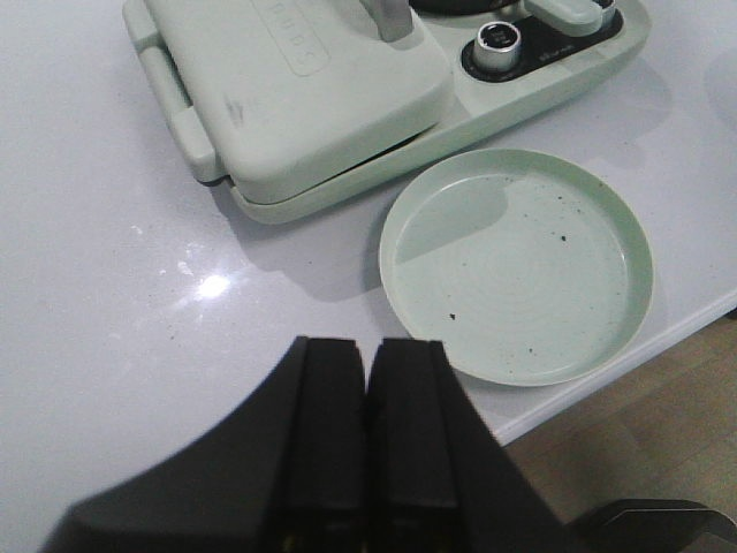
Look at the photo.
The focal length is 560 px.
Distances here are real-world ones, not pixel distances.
- distance from the spot at pixel (712,315) to the spot at pixel (230,38)?
- 37.8 centimeters.
- Estimate how far from the lens the spot at pixel (230,38) is.
- 39.3 centimeters.
- Work out how far the spot at pixel (598,449) is from the camera's viewpoint.
- 106.6 centimeters.
- distance the spot at pixel (441,251) and the spot at pixel (571,220)
- 9.9 centimeters.
- Let me know the depth of the spot at pixel (712,315).
- 38.3 centimeters.
- Distance of the spot at pixel (441,251) from the lens?
- 41.0 centimeters.
